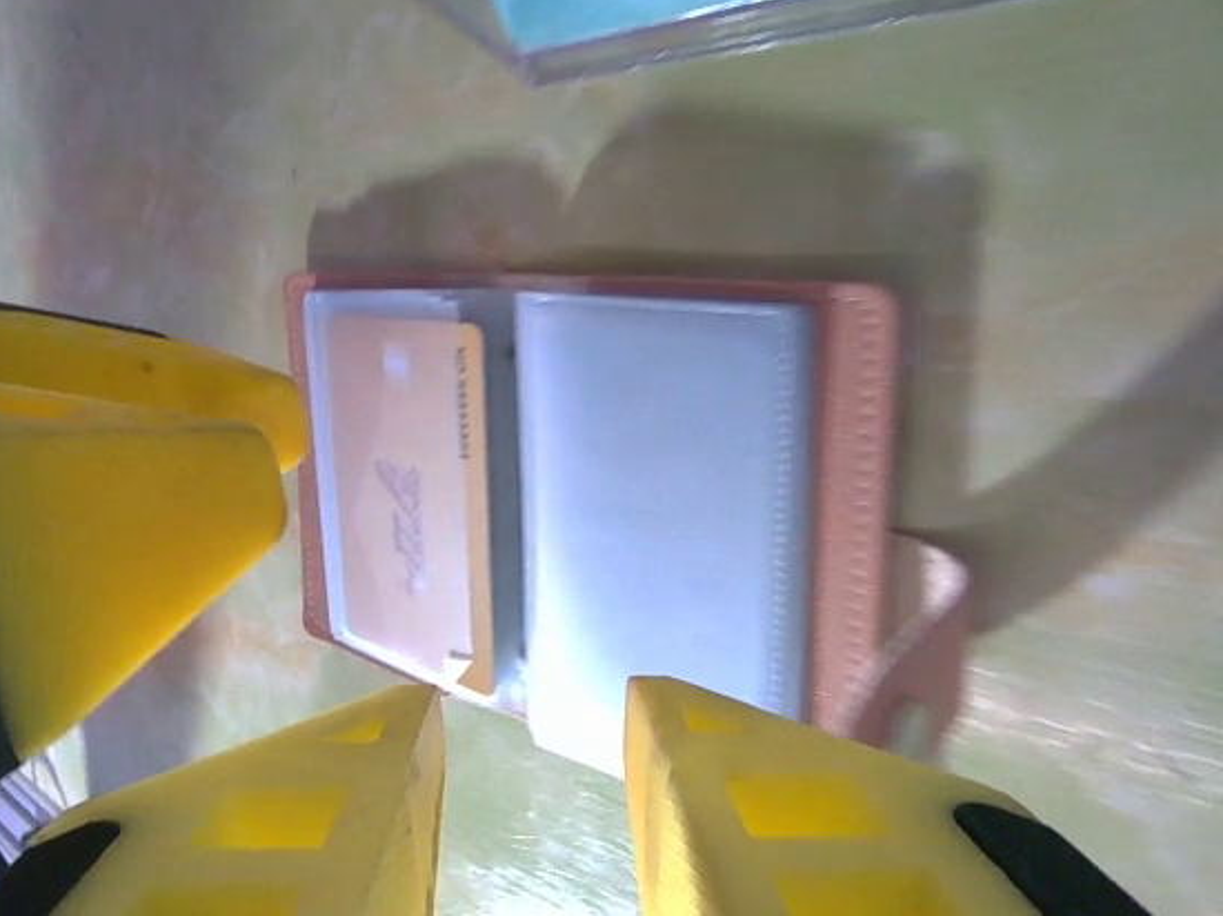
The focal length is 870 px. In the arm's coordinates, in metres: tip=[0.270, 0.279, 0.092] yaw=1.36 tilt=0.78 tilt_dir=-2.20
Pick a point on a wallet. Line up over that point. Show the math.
Wallet: at (579, 483)
Spot straight below the gripper: (808, 555)
Error right in the image ≈ -0.045 m
Error up in the image ≈ 0.006 m
Image right, in the arm's axes = (cos(yaw), sin(yaw)) = (cos(1.36), sin(1.36)) = (0.209, 0.978)
Image up, in the arm's axes = (-sin(yaw), cos(yaw)) = (-0.978, 0.209)
Move = error right × image right + error up × image up = -0.045 × (0.209, 0.978) + 0.006 × (-0.978, 0.209) = (-0.015, -0.043) m
Target = tip + move = (0.270, 0.279) + (-0.015, -0.043) = (0.255, 0.236) m
Distance to move = √((-0.015)² + (-0.043)²) = 0.046 m
Lined up to begin with (within 0.02 m)? 0.046 ≥ 0.02, so no
